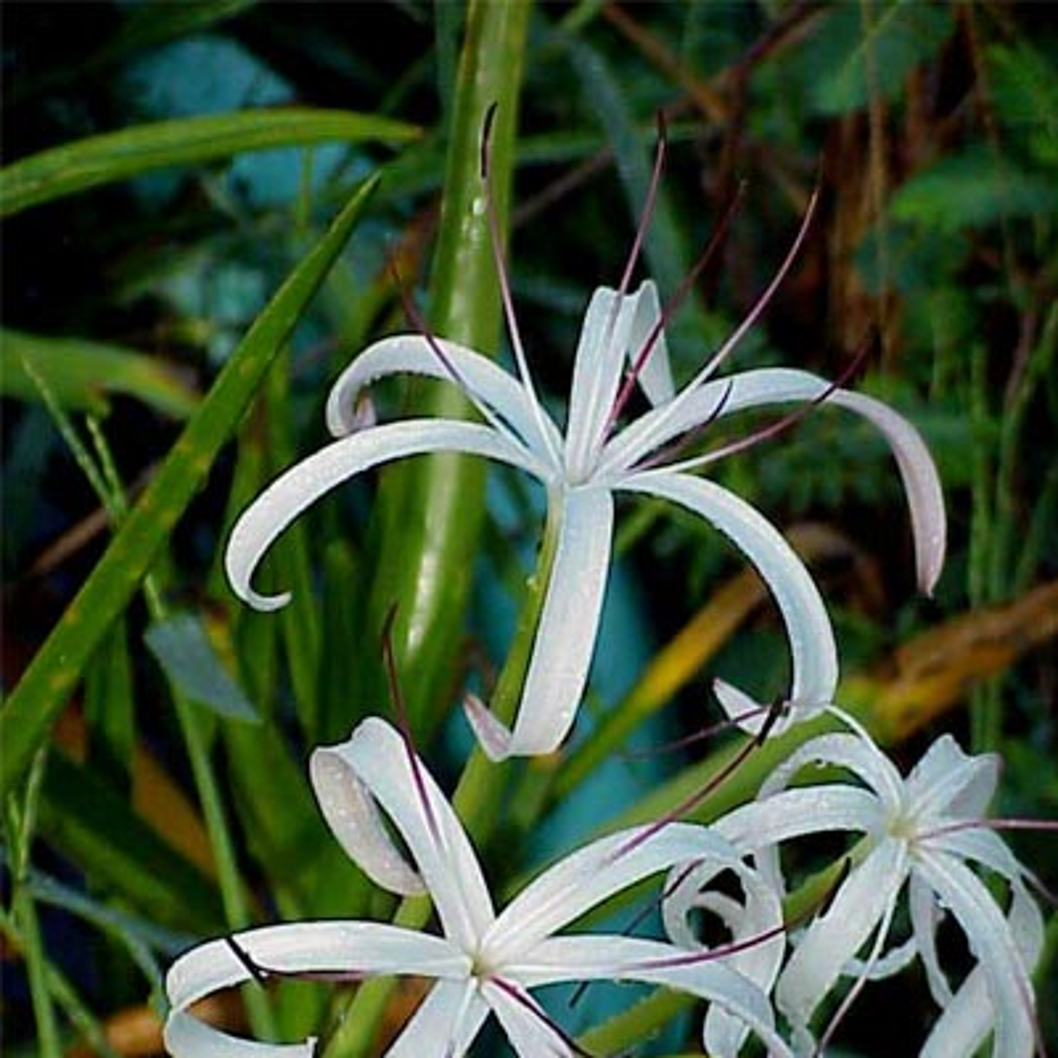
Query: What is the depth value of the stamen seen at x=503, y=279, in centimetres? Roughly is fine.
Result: 78
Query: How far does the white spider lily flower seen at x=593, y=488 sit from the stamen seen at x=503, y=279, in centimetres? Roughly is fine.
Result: 10
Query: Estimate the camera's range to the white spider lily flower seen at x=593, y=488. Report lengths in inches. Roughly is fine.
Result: 28
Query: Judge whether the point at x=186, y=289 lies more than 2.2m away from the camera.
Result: no
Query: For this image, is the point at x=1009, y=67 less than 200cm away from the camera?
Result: yes
